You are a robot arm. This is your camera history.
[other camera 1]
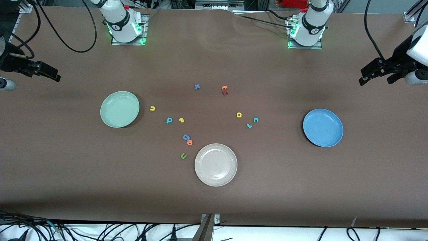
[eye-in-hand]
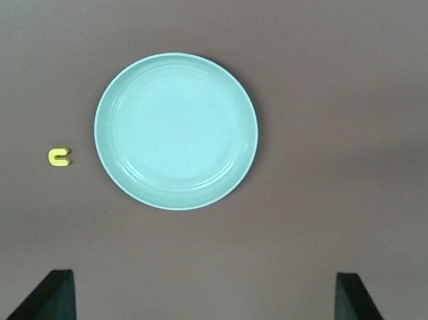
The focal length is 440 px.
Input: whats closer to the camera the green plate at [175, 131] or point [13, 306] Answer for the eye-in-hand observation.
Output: The green plate at [175, 131] sits closer.
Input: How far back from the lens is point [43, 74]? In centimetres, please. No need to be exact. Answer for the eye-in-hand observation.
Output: About 55 cm from the camera.
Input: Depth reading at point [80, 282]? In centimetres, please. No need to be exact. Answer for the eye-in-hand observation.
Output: Point [80, 282] sits about 65 cm away.
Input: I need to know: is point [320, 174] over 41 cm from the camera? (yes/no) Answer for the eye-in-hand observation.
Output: yes
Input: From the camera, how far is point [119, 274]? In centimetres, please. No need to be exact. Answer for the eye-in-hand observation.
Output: I'd say 64 cm.
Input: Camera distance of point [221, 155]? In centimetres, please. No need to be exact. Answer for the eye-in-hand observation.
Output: Looks like 57 cm.
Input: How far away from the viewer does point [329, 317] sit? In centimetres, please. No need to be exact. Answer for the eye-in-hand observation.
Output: Looks like 65 cm.
